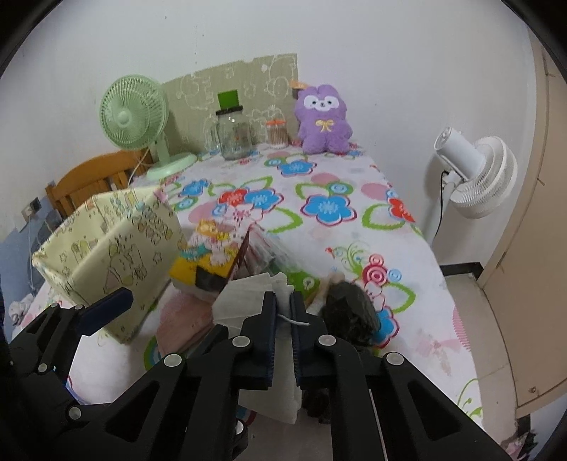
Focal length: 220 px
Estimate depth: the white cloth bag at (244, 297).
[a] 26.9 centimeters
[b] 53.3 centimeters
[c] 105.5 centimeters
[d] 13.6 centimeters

d

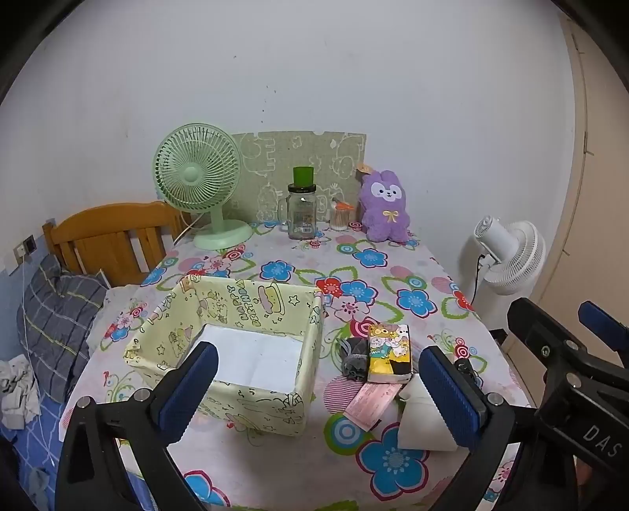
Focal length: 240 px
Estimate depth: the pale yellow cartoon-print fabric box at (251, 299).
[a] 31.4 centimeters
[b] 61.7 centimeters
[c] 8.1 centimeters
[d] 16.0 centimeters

a

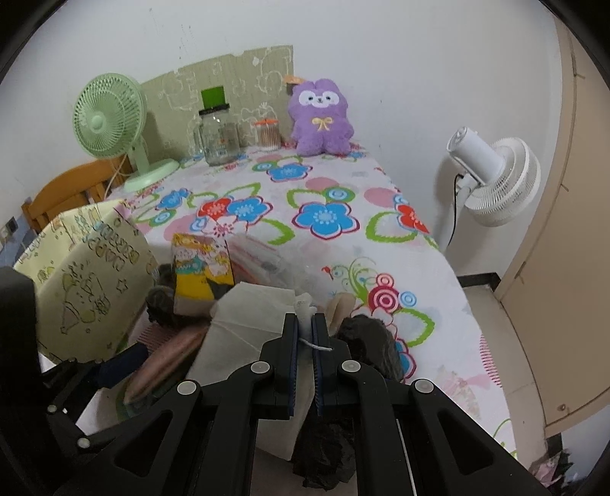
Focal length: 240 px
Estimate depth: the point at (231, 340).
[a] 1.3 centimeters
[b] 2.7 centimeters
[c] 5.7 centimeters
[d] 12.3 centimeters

d

